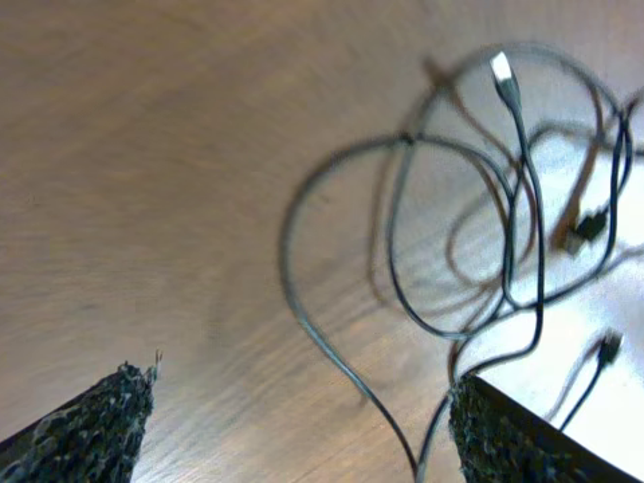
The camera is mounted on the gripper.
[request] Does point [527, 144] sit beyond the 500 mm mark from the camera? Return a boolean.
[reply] False
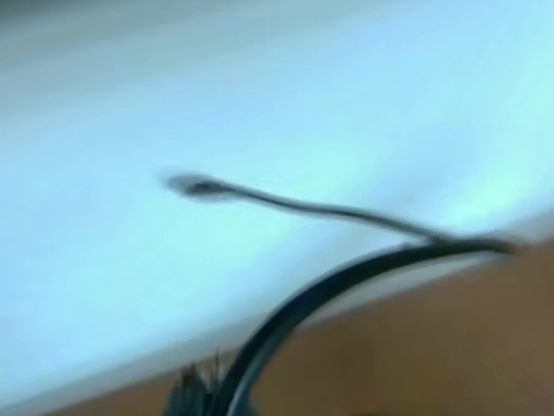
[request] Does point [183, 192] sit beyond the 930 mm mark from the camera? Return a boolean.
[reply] False
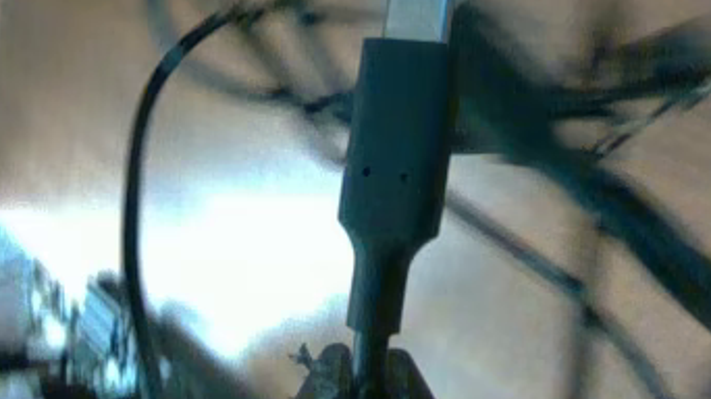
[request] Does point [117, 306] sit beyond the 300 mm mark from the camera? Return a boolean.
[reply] True
